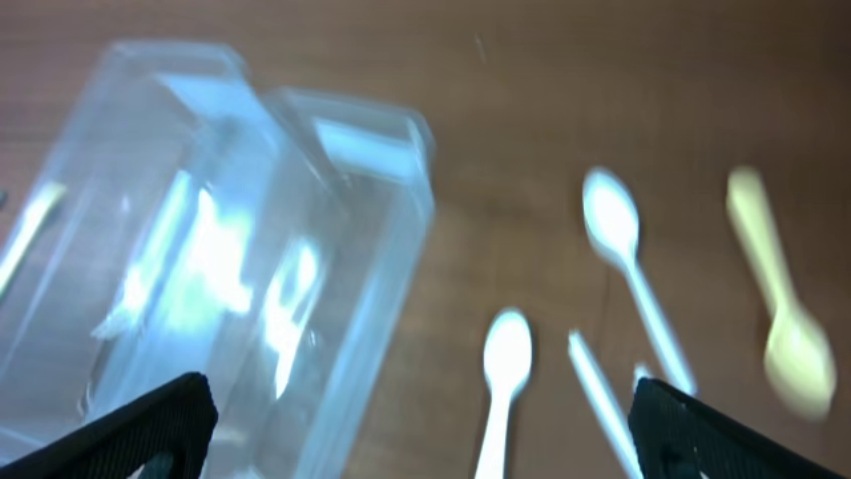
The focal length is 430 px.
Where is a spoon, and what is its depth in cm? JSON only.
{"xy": [607, 200], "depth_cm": 34.7}
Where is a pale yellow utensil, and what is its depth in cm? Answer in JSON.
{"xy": [799, 357], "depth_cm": 28.8}
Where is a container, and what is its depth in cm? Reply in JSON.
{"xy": [220, 258], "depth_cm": 39.0}
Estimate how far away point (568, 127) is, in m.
0.376
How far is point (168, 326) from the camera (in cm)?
37.7
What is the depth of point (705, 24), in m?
0.387
